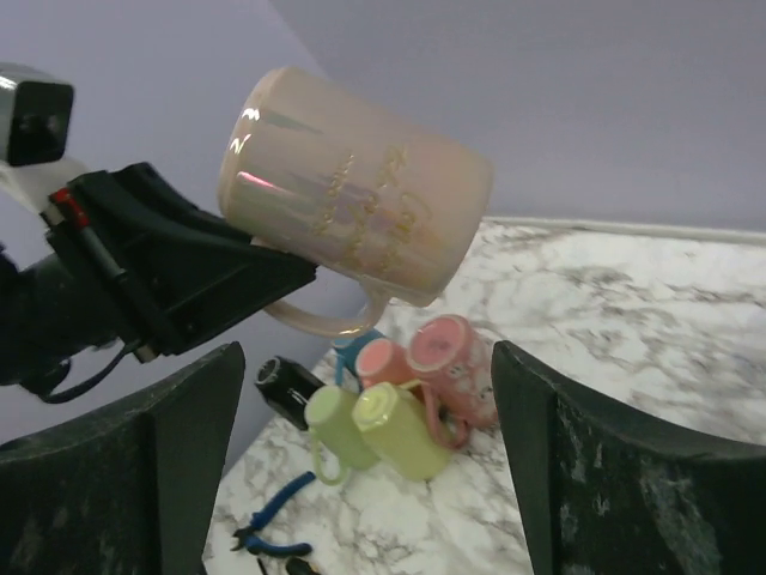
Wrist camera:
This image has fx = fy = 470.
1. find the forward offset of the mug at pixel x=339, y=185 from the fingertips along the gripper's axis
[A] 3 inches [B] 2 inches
A
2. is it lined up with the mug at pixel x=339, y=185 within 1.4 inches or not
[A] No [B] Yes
B
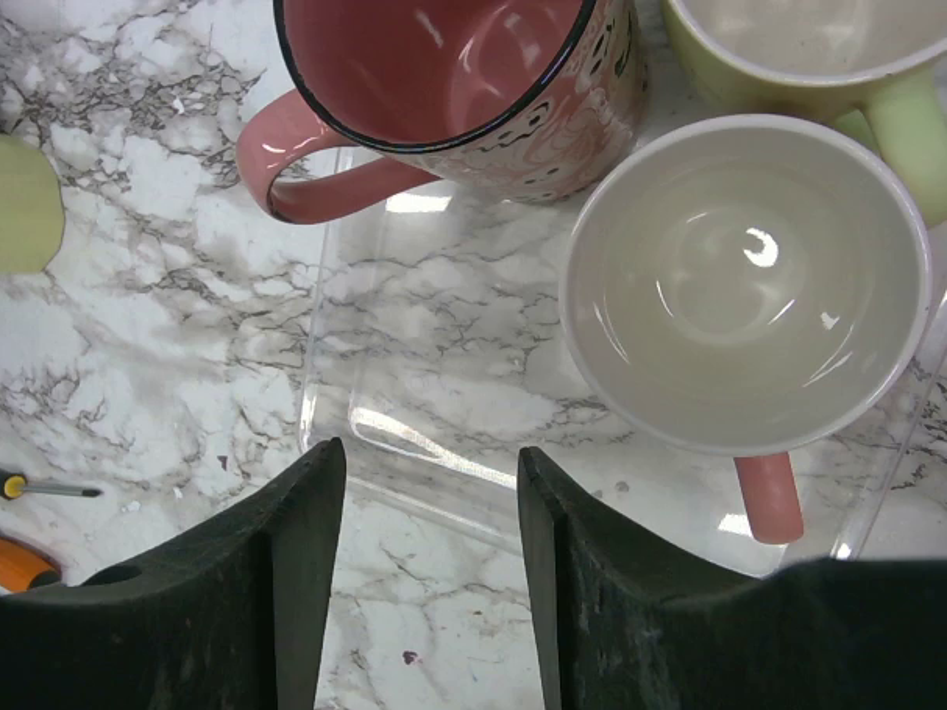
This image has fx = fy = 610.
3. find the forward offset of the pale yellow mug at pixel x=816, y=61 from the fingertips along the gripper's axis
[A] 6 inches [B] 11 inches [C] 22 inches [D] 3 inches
A
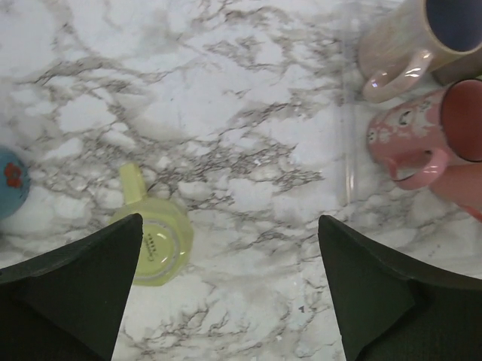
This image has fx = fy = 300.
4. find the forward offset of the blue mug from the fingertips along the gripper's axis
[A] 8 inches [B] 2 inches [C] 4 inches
C
